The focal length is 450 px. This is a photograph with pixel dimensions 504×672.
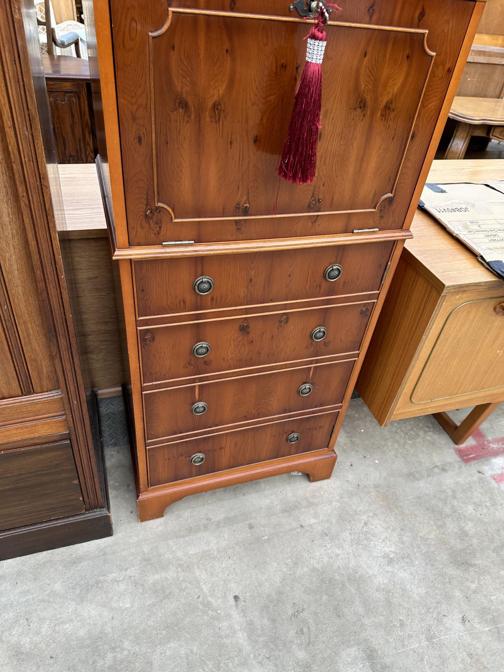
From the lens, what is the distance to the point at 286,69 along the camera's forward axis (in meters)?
0.88

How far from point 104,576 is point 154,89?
1433 mm

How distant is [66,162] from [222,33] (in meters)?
2.34

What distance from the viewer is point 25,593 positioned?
142 cm

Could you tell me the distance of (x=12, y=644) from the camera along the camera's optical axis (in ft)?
4.30

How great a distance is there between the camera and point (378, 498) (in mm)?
1812

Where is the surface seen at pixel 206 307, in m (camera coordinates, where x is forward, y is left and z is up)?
(1.17, 0.12, 0.07)

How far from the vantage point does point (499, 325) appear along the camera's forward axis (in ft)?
5.02

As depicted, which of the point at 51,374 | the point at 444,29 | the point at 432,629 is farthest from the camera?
the point at 432,629

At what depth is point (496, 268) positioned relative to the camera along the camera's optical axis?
4.51 feet

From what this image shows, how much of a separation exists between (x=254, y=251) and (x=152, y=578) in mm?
1130

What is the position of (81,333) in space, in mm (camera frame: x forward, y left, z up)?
(1575, 594, 8)

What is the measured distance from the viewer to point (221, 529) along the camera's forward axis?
1.65m

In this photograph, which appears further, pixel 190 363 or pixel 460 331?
pixel 460 331

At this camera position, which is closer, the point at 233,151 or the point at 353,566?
the point at 233,151

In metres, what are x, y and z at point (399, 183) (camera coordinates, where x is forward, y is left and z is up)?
(1.12, -0.37, 0.38)

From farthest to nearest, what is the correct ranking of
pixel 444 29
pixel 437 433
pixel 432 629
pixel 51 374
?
1. pixel 437 433
2. pixel 432 629
3. pixel 51 374
4. pixel 444 29

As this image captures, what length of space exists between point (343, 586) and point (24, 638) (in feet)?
3.27

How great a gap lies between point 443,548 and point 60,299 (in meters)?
1.57

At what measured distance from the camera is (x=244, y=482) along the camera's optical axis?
1.75m

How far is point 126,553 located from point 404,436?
1.29 metres

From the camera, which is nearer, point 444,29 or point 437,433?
point 444,29

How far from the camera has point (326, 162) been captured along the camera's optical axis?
1.03 meters
